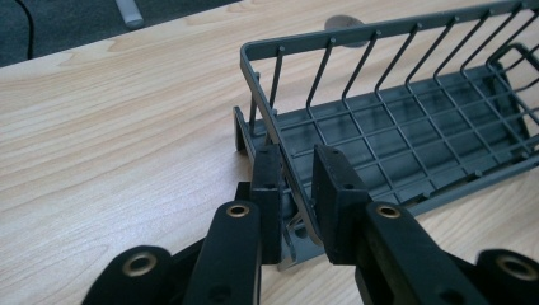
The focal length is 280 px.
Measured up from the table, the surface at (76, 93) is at 0.0 centimetres.
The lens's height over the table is 19.3 centimetres.
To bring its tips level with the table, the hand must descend 8.9 centimetres.
